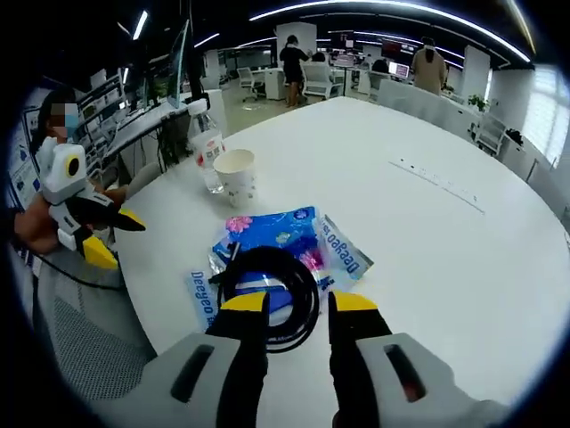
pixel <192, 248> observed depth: 0.254 m
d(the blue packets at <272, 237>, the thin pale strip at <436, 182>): 0.394 m
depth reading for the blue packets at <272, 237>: 0.232 m
